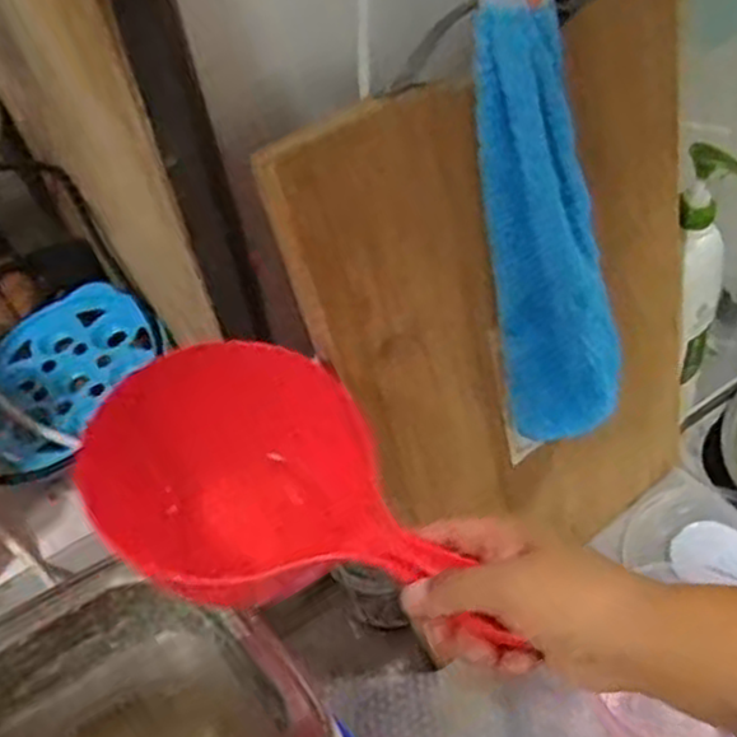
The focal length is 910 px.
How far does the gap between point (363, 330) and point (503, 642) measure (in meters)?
0.231

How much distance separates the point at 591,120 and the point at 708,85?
226mm

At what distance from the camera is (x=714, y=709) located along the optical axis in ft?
1.137

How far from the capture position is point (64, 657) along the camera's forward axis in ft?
2.030

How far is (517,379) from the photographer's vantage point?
66.4cm

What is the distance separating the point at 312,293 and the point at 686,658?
30.2cm

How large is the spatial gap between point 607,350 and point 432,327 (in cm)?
14.1

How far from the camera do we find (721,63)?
81.3cm

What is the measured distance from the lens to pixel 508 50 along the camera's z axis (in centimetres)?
54.0

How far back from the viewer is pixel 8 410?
0.695 metres

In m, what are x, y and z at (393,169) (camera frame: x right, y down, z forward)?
(0.019, -0.109, 0.553)

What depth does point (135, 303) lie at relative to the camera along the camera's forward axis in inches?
28.76

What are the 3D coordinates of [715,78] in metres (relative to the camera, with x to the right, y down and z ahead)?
(0.311, -0.253, 0.823)

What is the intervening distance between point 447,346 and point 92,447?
0.782 ft

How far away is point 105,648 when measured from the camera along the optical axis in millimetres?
627

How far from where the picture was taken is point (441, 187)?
0.579m

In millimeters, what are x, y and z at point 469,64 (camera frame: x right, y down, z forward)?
(63, -170, 563)

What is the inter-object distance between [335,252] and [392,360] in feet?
0.285
